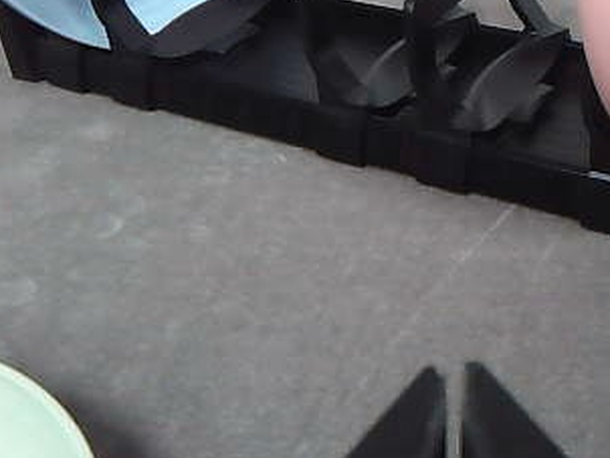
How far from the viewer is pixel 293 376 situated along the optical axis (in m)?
0.296

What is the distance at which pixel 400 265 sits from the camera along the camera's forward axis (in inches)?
13.09

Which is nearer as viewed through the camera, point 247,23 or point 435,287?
point 435,287

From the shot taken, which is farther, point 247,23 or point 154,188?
point 247,23

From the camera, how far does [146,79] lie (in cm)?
44.2

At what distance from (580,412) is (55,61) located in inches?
12.56

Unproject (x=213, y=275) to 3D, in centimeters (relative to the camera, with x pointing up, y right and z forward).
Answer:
(-1.7, -3.3, 34.2)

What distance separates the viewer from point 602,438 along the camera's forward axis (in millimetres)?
258

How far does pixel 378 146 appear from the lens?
1.244 ft

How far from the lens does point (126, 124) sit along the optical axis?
0.441 meters

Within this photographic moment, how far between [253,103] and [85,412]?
16.4 centimetres

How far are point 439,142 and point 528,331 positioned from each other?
95 mm

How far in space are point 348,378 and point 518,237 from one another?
3.59 inches

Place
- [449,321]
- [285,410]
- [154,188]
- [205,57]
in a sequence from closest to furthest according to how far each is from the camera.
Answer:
[285,410], [449,321], [154,188], [205,57]

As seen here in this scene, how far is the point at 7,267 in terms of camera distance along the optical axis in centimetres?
36.1

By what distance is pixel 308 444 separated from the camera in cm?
27.3

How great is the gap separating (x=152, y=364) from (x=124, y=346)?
0.015 m

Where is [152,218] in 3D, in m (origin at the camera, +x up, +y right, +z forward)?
(0.004, -0.059, 0.376)

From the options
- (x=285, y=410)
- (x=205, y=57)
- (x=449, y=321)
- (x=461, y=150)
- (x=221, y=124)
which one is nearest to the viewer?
(x=285, y=410)

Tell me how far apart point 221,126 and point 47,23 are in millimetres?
88

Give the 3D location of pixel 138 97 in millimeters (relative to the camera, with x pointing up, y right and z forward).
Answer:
(63, -78, 449)

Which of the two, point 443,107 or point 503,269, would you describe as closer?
point 503,269

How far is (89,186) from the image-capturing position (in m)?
0.401
